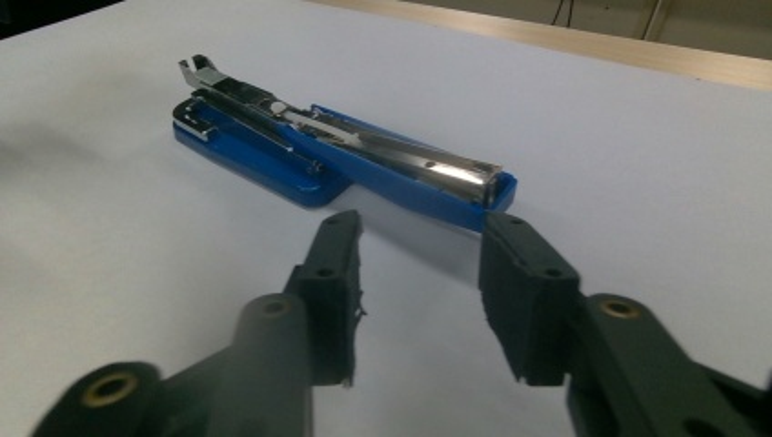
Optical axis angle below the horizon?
45 deg
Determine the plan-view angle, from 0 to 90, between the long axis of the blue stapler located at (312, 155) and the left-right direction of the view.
37 deg
